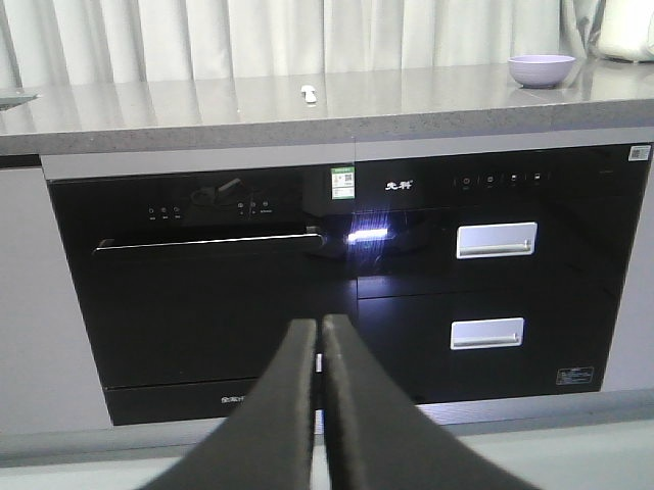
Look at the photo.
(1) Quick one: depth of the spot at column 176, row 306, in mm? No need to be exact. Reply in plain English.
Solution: The distance from the camera to the spot at column 176, row 306 comes out to 1075 mm.
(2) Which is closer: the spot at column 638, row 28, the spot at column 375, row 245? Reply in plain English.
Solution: Between the spot at column 375, row 245 and the spot at column 638, row 28, the nearer to the camera turns out to be the spot at column 375, row 245.
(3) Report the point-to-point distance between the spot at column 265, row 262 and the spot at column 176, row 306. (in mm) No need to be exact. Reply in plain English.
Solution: A string stretched from the spot at column 265, row 262 to the spot at column 176, row 306 would measure 214 mm.
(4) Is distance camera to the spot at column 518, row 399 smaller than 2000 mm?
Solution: yes
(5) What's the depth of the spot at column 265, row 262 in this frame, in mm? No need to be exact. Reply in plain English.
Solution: From where the picture was taken, the spot at column 265, row 262 is about 1048 mm away.
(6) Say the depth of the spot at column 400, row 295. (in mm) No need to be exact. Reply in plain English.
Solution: The distance between the lens and the spot at column 400, row 295 is 1105 mm.
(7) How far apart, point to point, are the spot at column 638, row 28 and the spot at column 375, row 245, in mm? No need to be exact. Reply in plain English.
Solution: The Euclidean distance from the spot at column 638, row 28 to the spot at column 375, row 245 measures 936 mm.
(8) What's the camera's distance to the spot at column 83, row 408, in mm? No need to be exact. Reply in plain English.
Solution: Relative to the camera, the spot at column 83, row 408 sits at a depth of 1174 mm.
